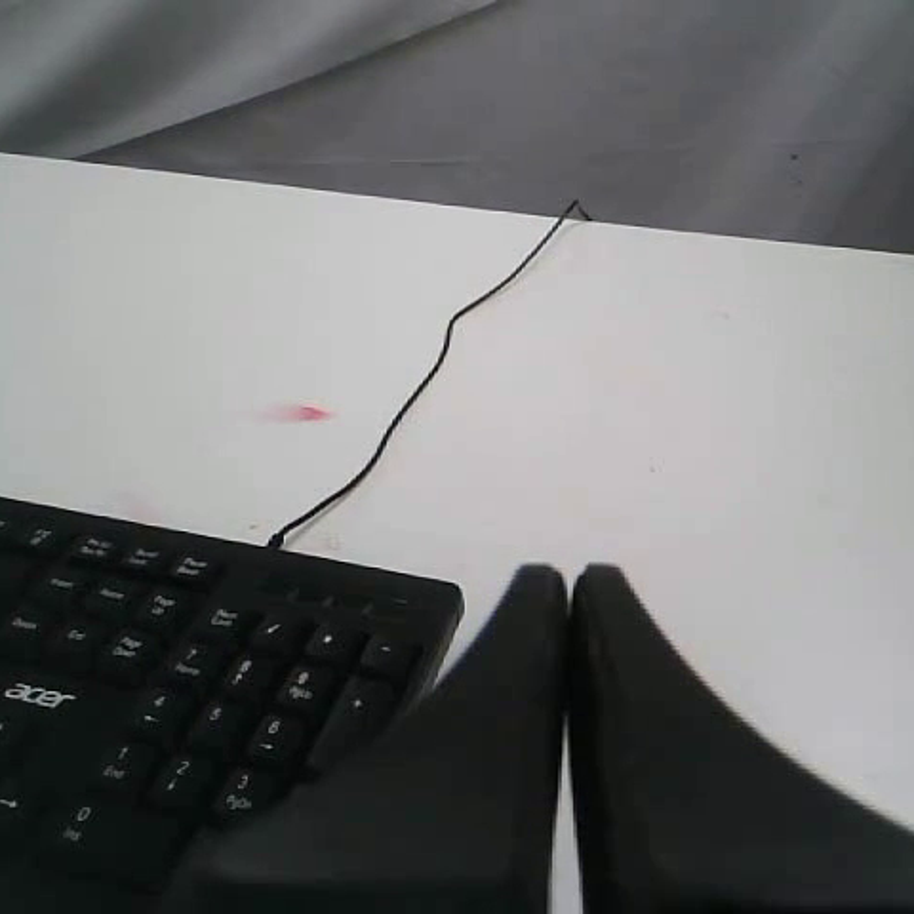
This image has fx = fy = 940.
I need the distance between the fingertips and the keyboard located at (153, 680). Tell me briefly.
About 218 mm from the keyboard.
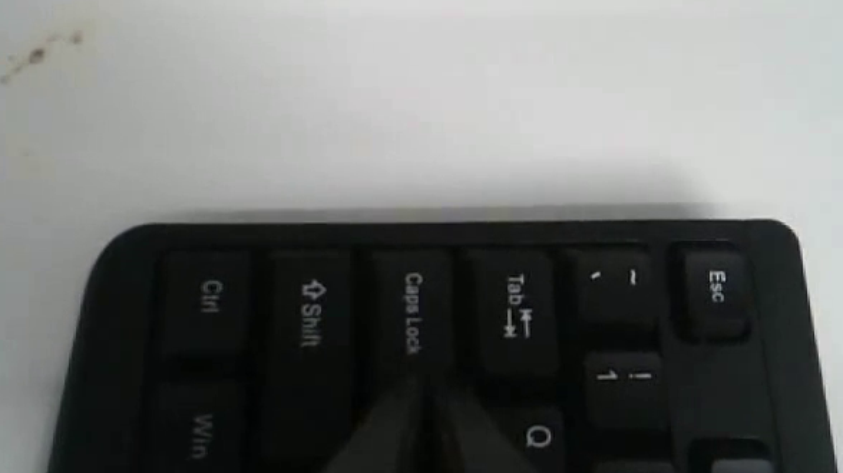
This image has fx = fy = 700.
I need the distance between the fingertips and the keyboard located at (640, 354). Tell me briefly.
About 44 mm from the keyboard.
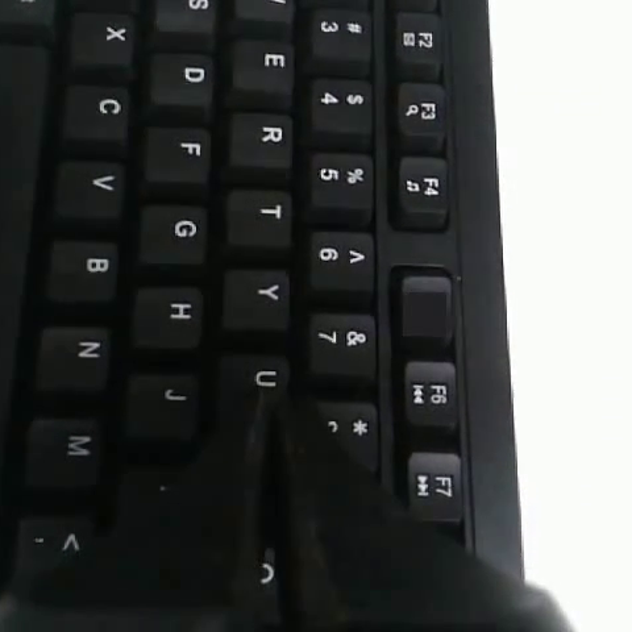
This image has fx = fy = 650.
I need the distance between the fingertips and the keyboard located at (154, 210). Tell me briefly.
About 62 mm from the keyboard.
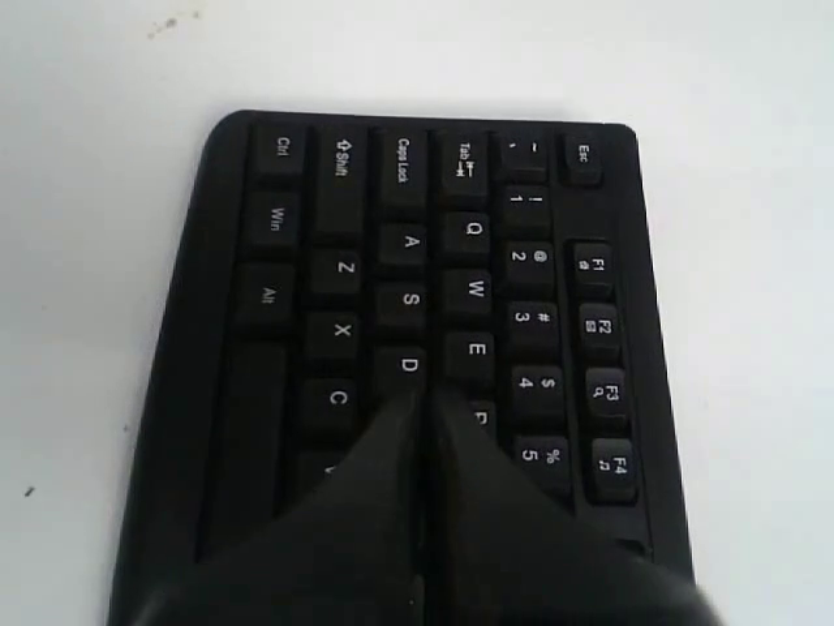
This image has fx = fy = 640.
I need the distance between the fingertips and the keyboard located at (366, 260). Tell me briefly.
About 81 mm from the keyboard.
